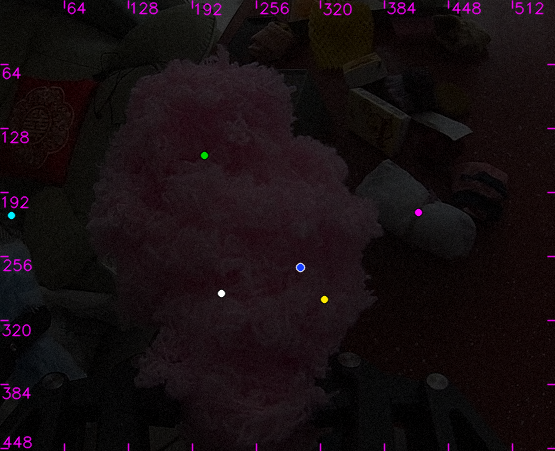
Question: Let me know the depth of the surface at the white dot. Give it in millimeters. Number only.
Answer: 67

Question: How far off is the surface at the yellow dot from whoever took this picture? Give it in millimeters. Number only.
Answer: 73

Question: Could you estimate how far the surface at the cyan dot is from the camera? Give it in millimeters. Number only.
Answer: 988

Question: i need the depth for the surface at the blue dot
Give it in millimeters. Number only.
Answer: 73

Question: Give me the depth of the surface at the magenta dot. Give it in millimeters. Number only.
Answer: 235

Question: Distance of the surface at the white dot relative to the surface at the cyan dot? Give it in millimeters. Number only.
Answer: 1517

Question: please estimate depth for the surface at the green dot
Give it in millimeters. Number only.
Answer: 71

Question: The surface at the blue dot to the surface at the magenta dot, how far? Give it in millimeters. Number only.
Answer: 200

